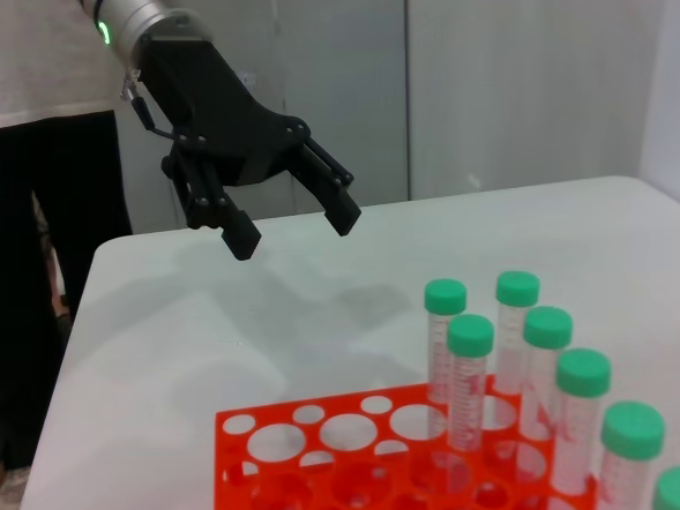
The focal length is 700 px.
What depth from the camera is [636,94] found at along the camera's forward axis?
3.339 ft

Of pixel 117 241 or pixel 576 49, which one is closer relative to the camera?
pixel 117 241

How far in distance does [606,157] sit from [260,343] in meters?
0.77

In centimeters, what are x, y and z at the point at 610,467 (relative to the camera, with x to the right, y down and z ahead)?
(10.2, 8.0, 26.6)

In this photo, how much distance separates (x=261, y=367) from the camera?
0.52 metres

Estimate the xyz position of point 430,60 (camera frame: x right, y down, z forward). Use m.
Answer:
(0.219, -0.473, 1.706)

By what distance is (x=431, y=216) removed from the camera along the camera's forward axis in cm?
76.0

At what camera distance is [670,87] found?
29.01 inches

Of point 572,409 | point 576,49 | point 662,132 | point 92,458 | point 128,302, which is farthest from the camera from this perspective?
point 576,49

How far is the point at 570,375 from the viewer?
11.35 inches

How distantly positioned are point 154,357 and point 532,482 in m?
0.31

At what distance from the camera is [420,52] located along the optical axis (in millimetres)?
1749

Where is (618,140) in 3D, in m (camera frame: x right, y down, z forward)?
(0.424, -0.175, 1.074)

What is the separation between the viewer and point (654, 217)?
0.74 meters

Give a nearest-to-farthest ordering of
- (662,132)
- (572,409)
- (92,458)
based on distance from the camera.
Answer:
(572,409) < (92,458) < (662,132)

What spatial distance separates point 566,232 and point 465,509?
45.1 centimetres

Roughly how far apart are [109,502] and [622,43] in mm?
950

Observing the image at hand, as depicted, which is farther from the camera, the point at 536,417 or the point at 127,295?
the point at 127,295

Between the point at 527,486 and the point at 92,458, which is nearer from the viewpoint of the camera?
the point at 527,486

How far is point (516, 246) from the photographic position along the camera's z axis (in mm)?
686

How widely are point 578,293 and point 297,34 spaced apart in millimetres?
1381

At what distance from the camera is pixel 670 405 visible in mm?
467

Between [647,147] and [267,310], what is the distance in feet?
1.62
